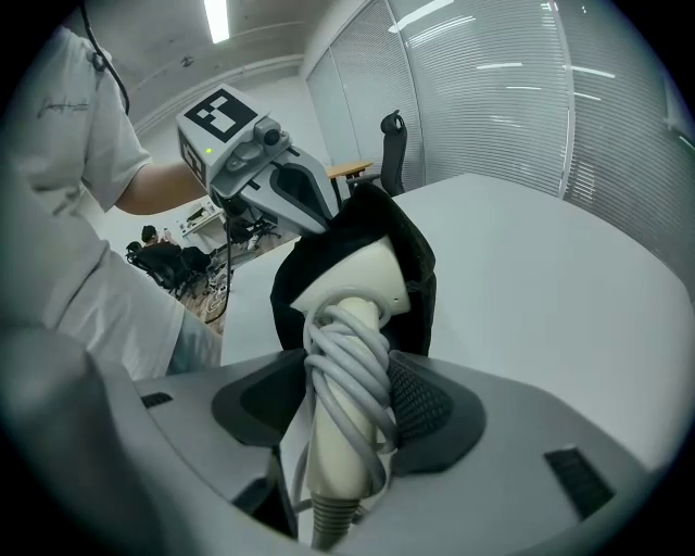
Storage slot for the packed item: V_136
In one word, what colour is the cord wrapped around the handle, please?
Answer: Grey
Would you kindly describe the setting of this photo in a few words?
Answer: An office-like room
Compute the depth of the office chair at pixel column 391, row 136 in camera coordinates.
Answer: That's 1.038 metres.
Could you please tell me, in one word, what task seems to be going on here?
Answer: Packing
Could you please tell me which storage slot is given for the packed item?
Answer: The storage slot given for the packed item is V_136.
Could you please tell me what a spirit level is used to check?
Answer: Whether a surface is level
